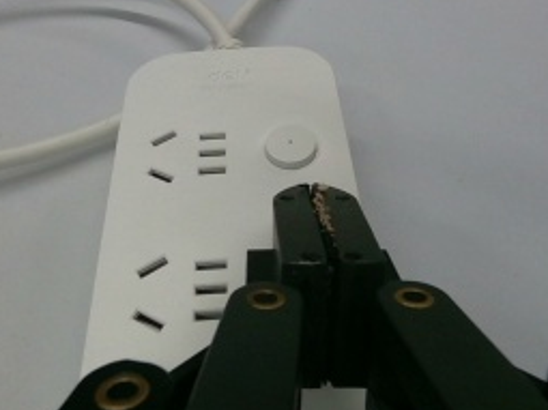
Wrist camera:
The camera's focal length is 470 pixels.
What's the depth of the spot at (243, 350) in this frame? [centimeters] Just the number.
6.2
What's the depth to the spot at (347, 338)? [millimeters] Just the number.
79
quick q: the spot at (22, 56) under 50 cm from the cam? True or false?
true
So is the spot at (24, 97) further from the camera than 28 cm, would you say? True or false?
false
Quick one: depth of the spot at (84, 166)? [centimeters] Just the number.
16.5
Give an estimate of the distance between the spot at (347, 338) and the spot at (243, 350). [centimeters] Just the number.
2.4
